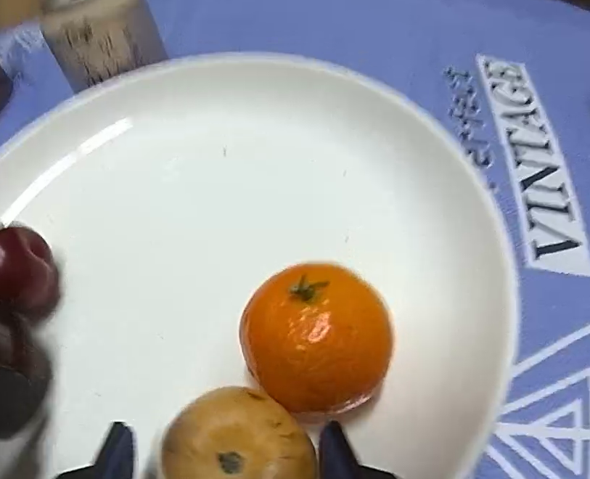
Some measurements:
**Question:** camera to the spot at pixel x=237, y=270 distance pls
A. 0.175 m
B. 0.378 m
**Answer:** A.

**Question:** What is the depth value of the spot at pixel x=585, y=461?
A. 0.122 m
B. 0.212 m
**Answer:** A.

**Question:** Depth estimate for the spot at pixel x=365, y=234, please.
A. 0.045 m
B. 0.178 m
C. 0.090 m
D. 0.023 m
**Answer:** B.

